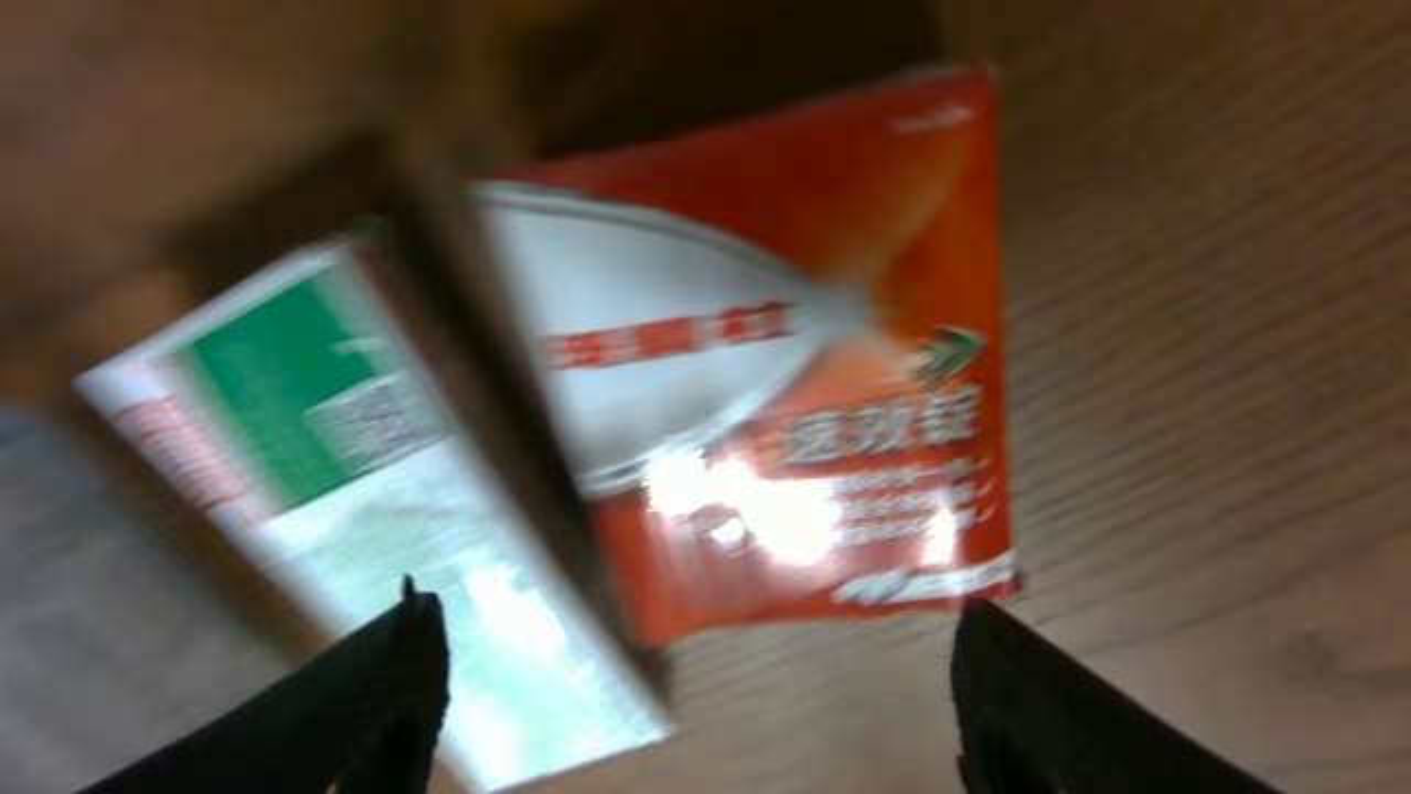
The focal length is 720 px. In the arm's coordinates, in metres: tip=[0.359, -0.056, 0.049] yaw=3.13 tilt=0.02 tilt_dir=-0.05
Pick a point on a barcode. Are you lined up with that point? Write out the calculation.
Barcode: pixel (375, 422)
Going straight down, the gripper lands at: (702, 528)
Offset right in the picture ~ -0.054 m
Offset up in the picture ~ 0.018 m
Picture right, in the arm's axes = (cos(yaw), sin(yaw)) = (cos(3.13), sin(3.13)) = (-1.000, 0.012)
Picture up, in the arm's axes = (-sin(yaw), cos(yaw)) = (-0.012, -1.000)
Move = offset right * picture right + offset up * picture up = -0.054 * (-1.000, 0.012) + 0.018 * (-0.012, -1.000) = (0.054, -0.019) m
Goal = tip + move = (0.359, -0.056) + (0.054, -0.019) = (0.413, -0.075) m
Length of the move = sqrt(0.054**2 + (-0.019)**2) = 0.057 m
Lined up (within 0.02 m)? 0.057 >= 0.02, so no
